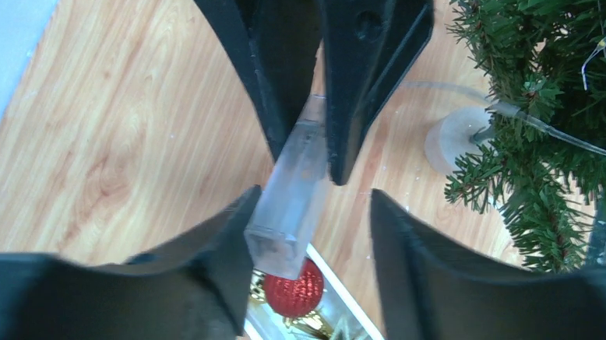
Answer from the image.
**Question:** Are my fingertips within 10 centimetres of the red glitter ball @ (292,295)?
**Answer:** No

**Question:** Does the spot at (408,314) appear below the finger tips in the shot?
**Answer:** Yes

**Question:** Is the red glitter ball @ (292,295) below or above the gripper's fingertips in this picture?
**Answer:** Below

